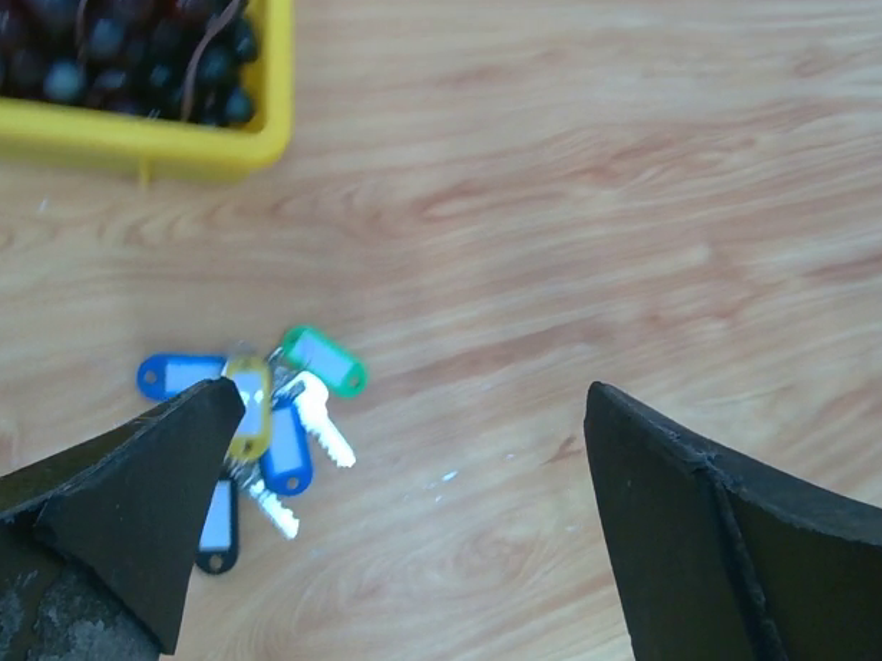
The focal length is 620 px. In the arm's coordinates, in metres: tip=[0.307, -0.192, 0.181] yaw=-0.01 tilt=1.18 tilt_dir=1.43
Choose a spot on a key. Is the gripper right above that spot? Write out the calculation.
Key: at (307, 387)
Spot straight below the gripper: (301, 444)
Offset right in the image ≈ 0.002 m
Offset up in the image ≈ 0.028 m
Image right, in the arm's axes = (cos(yaw), sin(yaw)) = (cos(-0.01), sin(-0.01)) = (1.000, -0.010)
Image up, in the arm's axes = (-sin(yaw), cos(yaw)) = (0.010, 1.000)
Move = offset right × image right + offset up × image up = 0.002 × (1.000, -0.010) + 0.028 × (0.010, 1.000) = (0.002, 0.028) m
Target = tip + move = (0.307, -0.192) + (0.002, 0.028) = (0.309, -0.164) m
Length of the move = √(0.002² + 0.028²) = 0.028 m
Lined up (within 0.02 m)? 0.028 ≥ 0.02, so no
